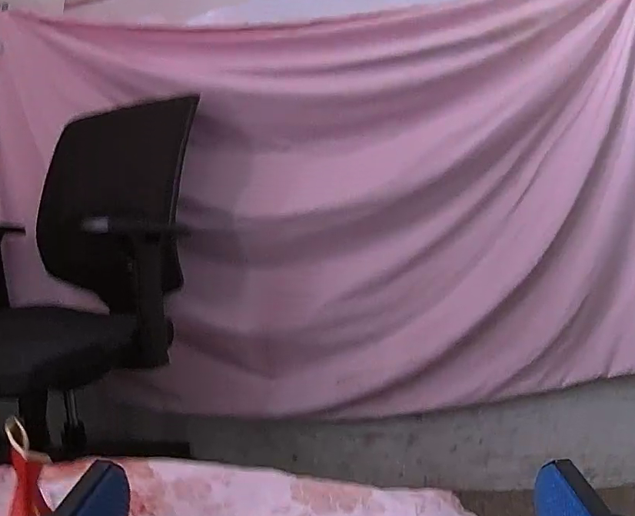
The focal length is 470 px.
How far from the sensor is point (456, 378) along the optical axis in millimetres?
1028

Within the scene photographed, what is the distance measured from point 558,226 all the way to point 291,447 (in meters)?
0.852

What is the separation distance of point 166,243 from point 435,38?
74.3 centimetres

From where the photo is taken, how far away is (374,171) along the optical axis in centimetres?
102.7

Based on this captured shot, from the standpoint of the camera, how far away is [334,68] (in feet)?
3.316

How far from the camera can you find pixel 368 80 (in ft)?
3.306

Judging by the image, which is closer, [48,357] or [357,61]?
[48,357]

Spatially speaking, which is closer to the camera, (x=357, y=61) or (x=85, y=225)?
(x=85, y=225)

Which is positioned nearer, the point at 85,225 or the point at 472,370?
the point at 85,225

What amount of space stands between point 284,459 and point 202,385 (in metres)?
0.299

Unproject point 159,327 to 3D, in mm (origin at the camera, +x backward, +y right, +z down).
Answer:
(-783, -276, 116)

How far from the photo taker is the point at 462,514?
0.320m

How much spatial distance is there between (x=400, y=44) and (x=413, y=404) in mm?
834

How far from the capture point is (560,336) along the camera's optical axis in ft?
3.205

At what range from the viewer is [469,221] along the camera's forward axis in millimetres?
1018

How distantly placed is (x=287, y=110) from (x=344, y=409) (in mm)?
700

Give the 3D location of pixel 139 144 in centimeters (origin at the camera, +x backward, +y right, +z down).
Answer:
(-96.5, -38.6, -25.7)

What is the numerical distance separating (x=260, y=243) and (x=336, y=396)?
1.281 feet

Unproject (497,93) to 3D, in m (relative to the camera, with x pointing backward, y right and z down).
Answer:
(-0.987, 0.406, -0.391)

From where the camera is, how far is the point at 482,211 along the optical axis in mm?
1014

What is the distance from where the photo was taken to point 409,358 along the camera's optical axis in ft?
3.351
